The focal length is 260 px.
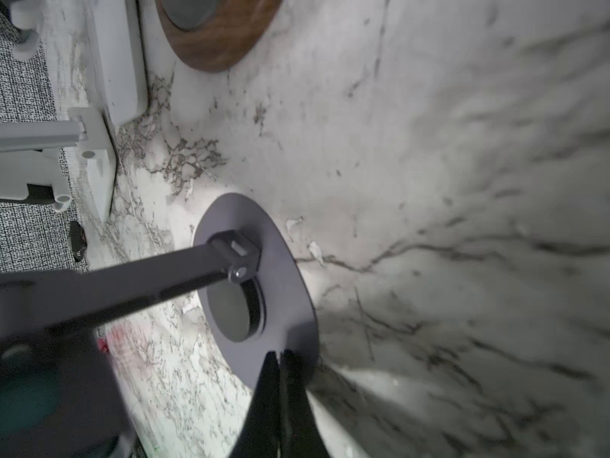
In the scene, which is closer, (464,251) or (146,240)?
(464,251)

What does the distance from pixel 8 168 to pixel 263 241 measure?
0.239 meters

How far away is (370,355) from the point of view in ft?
0.248

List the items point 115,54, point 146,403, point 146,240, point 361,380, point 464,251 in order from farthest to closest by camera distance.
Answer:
point 146,403
point 146,240
point 115,54
point 361,380
point 464,251

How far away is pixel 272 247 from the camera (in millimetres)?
94

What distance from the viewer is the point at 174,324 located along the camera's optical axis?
180 mm

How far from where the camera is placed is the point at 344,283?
0.076m

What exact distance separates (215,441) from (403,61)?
0.212 m

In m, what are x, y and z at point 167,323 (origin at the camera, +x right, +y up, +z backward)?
(-0.107, -0.068, -0.190)

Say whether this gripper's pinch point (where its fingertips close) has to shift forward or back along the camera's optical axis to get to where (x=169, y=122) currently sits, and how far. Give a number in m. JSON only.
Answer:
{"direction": "forward", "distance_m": 0.034}

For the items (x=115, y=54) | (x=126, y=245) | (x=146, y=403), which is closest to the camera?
(x=115, y=54)

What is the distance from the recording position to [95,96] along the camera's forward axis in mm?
223

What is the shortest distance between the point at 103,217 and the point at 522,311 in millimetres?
344

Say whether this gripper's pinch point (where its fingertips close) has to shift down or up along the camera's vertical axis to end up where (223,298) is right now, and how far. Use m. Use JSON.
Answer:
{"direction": "up", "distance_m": 0.018}

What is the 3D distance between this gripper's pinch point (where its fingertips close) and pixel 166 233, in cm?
11.4

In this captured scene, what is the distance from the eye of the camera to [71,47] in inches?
10.00

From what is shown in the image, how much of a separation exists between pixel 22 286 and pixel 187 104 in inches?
3.60

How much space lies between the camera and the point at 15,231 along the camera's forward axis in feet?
1.455

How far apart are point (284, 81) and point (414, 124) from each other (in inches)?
1.60

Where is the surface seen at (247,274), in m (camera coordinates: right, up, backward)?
(-0.023, -0.016, -0.096)

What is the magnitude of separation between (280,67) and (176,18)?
5.2 cm

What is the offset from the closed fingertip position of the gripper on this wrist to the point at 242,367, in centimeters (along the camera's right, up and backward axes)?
(-1.9, -1.5, -2.8)

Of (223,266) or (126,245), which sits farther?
(126,245)

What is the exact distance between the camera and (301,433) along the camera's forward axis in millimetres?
61

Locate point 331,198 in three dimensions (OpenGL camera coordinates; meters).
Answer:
(0.007, 0.008, -0.073)

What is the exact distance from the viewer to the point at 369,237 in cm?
6.8

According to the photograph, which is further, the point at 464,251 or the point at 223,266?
the point at 223,266
